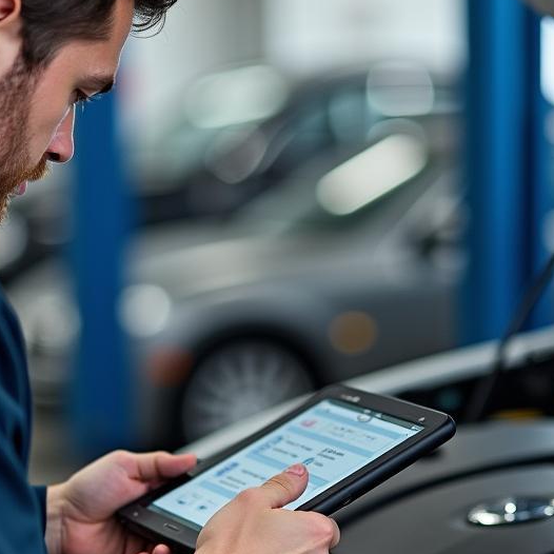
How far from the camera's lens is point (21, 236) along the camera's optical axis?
7.91m

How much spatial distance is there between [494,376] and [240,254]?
3.80 metres

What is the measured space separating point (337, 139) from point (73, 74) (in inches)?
269

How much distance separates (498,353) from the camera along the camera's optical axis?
2.50 m

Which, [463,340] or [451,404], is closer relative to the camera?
[451,404]

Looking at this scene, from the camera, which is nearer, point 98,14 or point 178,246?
point 98,14

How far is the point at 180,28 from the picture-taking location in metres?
14.5

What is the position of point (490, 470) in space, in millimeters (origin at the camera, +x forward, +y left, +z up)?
(2048, -298, -270)

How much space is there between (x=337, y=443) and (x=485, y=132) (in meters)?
3.62

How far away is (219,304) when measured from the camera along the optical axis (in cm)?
579

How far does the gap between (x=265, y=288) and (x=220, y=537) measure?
453cm

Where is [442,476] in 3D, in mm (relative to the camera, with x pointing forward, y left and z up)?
(2031, -230, -277)

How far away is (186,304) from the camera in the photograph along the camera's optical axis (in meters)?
5.85

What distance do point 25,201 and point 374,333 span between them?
3487mm

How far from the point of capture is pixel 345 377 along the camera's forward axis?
19.3ft

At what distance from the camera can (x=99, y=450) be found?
5.66 m

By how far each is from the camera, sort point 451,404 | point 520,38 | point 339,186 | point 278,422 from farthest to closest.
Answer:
point 339,186
point 520,38
point 451,404
point 278,422

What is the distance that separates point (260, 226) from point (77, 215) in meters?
1.13

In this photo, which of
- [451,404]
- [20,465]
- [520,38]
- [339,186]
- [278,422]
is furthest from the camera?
[339,186]

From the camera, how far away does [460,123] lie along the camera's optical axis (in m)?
5.33

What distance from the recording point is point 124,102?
5.72m

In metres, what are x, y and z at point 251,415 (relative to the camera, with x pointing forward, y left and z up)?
(5.86, 0.10, -0.56)
